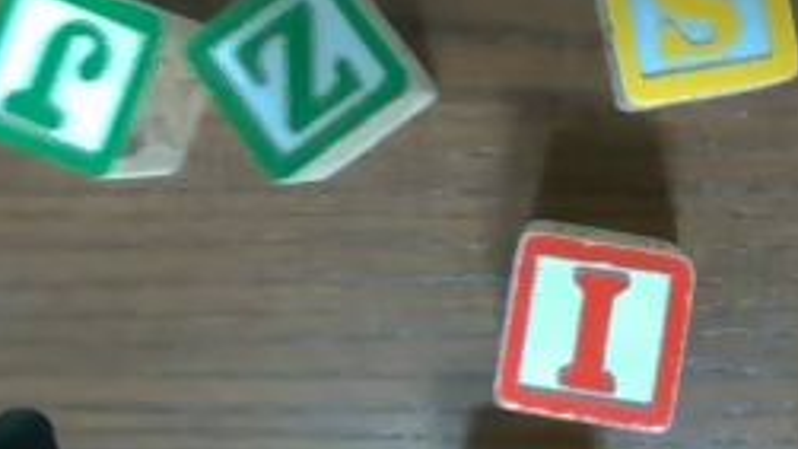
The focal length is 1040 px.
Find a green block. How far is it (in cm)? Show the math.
Location: (306, 65)
Edges: (232, 126), (379, 20)
Span in pixels = √((379 - 232)² + (126 - 20)²) = 181 px
Actual span ≈ 3.1 cm
Distance from the camera = focal length · actual span / span in pixels = 1040 · 3.1 / 181 = 17.8 cm
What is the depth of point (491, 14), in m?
0.20
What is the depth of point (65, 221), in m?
0.20
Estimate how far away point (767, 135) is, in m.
0.20
